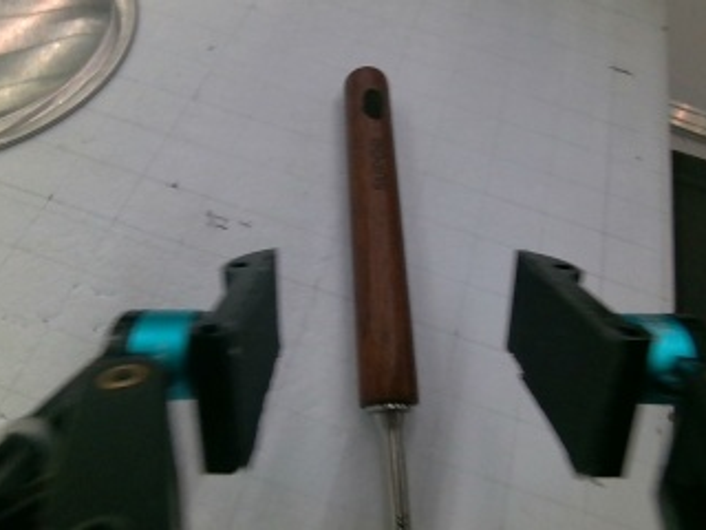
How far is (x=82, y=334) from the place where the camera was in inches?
5.58

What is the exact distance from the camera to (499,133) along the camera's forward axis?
196 millimetres

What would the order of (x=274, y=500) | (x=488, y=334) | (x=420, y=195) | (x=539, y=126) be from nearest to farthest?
(x=274, y=500), (x=488, y=334), (x=420, y=195), (x=539, y=126)

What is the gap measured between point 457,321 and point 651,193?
0.103 m

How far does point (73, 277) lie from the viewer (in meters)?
0.149

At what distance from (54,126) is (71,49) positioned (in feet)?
0.118

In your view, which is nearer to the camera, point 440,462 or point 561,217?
point 440,462

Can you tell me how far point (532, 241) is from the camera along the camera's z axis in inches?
6.89

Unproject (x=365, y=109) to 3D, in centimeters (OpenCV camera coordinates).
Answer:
(0.4, -5.7, 17.4)

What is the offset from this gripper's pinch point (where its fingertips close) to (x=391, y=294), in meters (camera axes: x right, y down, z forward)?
(0.003, 0.001, 0.030)

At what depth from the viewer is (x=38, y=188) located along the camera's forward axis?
0.528ft

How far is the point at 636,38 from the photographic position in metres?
0.234

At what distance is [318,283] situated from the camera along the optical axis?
0.518ft

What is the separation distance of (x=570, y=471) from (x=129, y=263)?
0.150 meters

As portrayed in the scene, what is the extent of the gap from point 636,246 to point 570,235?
0.026 meters

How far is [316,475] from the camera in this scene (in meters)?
0.133

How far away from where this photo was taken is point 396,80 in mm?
202

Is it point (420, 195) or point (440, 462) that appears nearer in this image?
point (440, 462)

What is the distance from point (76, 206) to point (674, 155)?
0.238 metres

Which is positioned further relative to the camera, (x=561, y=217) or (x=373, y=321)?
(x=561, y=217)

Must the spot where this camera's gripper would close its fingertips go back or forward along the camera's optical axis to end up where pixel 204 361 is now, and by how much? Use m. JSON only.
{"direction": "back", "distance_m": 0.040}

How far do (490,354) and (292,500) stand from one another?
74mm

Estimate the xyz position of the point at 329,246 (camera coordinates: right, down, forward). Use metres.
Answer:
(-0.008, -0.006, 0.164)

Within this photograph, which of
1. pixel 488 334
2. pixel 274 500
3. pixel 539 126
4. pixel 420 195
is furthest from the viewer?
pixel 539 126

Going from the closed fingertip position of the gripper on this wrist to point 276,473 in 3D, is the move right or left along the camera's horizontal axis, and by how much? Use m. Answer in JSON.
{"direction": "left", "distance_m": 0.030}

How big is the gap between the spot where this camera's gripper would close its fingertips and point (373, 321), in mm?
28

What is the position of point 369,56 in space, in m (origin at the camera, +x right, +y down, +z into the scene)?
(0.007, -0.090, 0.207)
